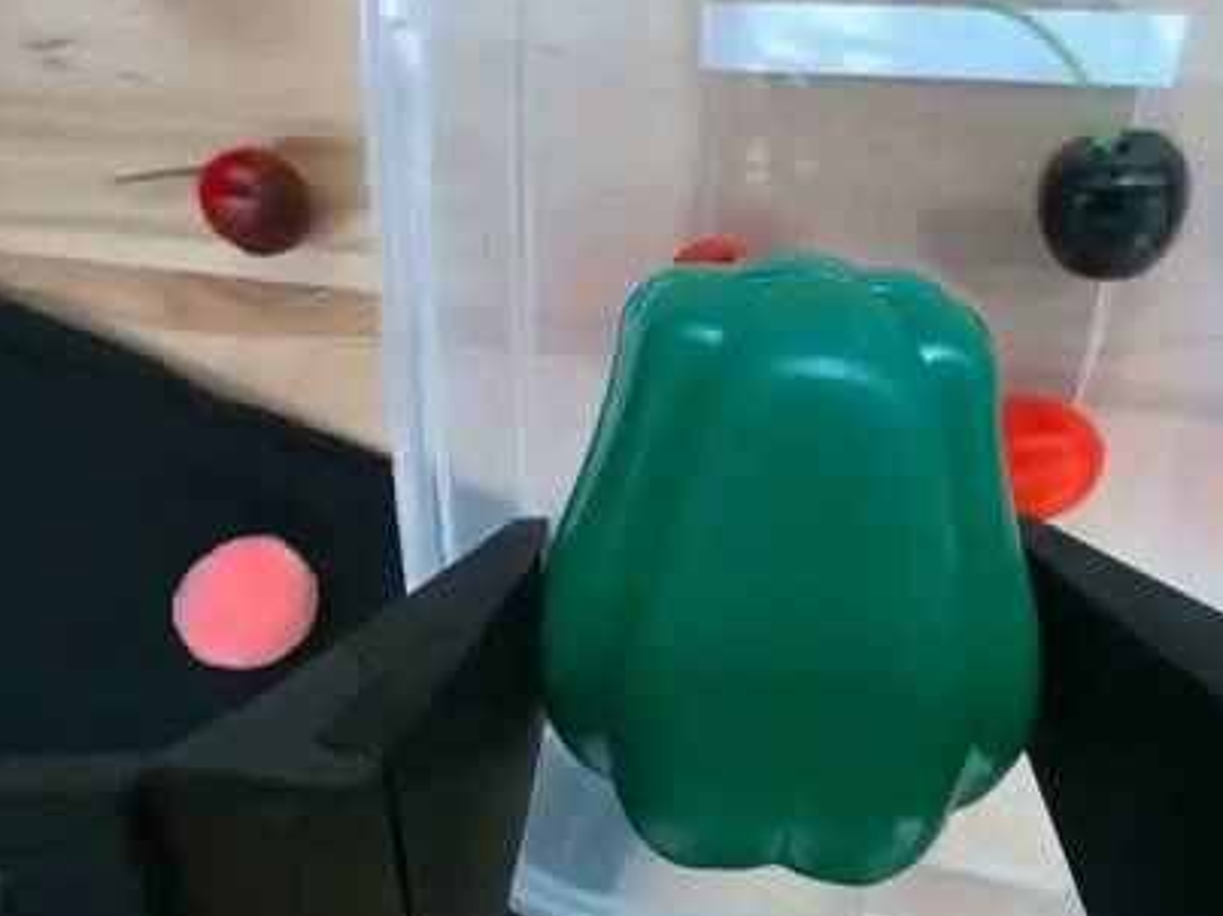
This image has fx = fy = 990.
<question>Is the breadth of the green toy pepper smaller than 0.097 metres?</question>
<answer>yes</answer>
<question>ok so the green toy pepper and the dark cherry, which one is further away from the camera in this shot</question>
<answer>The dark cherry is deeper.</answer>
